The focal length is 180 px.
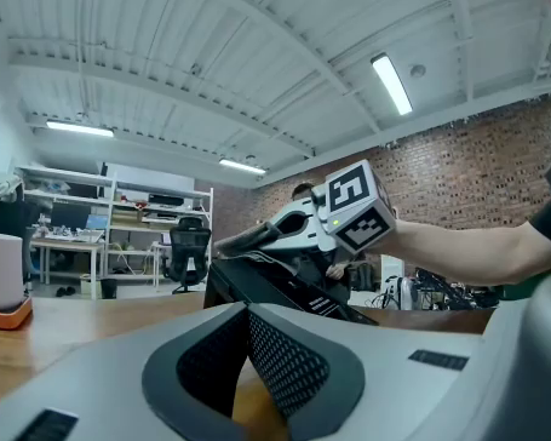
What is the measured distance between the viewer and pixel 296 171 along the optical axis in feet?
13.919

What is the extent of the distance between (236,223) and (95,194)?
3806 mm

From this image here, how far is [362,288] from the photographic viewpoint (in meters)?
2.916

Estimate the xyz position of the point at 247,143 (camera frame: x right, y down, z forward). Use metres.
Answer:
(-0.560, -1.613, 3.594)

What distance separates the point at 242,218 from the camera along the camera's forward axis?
5432 millimetres

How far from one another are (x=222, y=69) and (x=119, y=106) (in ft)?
5.807

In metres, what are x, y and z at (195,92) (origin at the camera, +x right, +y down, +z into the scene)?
(-1.073, -1.792, 2.058)

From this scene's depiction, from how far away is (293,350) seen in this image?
67mm

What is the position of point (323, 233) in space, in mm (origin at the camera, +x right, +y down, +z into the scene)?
(63, 17, 237)

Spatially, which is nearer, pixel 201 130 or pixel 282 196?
pixel 201 130

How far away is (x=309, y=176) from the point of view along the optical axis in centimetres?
402.3

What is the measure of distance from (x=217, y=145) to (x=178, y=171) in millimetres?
1127

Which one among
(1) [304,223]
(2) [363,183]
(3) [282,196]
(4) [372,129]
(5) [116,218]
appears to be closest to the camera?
(2) [363,183]

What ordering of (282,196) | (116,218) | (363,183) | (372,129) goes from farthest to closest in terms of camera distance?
(282,196)
(372,129)
(116,218)
(363,183)

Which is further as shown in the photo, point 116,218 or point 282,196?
point 282,196

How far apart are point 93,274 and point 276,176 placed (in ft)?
13.787

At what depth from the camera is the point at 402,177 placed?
2.784 metres

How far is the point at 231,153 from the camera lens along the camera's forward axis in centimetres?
396.9

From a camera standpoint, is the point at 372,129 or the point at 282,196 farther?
the point at 282,196

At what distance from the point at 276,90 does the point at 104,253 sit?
11.763ft

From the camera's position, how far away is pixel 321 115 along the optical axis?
2.760 metres

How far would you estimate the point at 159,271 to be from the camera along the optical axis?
8.630ft

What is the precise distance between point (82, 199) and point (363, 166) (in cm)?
346.6
